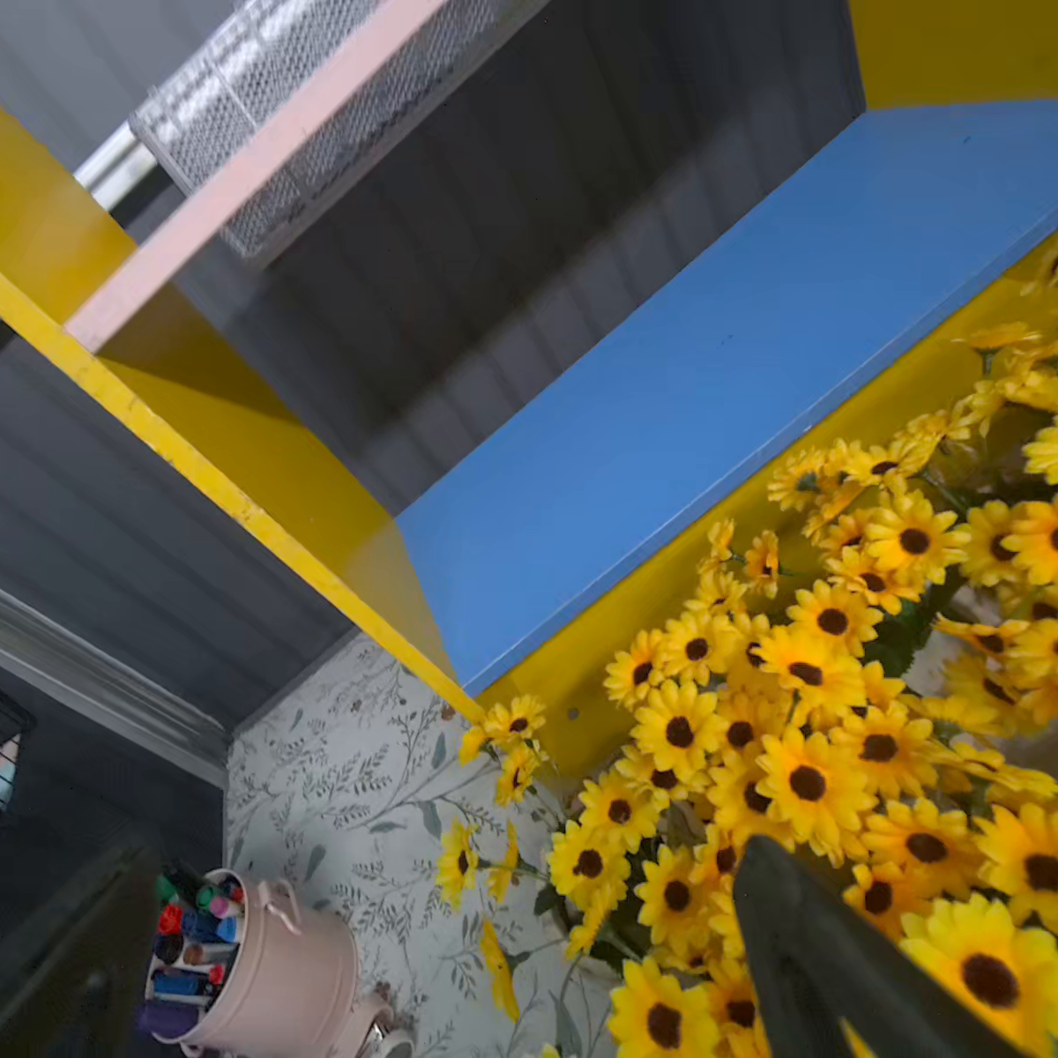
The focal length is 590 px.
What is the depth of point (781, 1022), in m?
0.081
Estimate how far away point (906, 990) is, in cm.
6.3
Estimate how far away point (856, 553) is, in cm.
27.1
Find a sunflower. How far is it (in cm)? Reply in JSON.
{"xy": [662, 1023], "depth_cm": 20.4}
